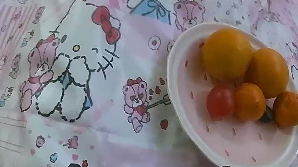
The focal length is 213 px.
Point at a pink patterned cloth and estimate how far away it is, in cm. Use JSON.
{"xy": [85, 84], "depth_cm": 18.3}
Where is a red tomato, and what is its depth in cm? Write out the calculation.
Location: (220, 101)
Opposite edges: (220, 84), (220, 120)
Apparent size = 120 - 84 = 36 px
Actual size ≈ 3.8 cm
Distance from the camera = focal length × actual size / apparent size = 213 × 3.8 / 36 = 22.5 cm
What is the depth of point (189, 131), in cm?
18.5
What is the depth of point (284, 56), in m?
0.276
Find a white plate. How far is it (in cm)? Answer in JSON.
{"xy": [192, 129], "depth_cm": 19.1}
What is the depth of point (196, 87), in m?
0.234
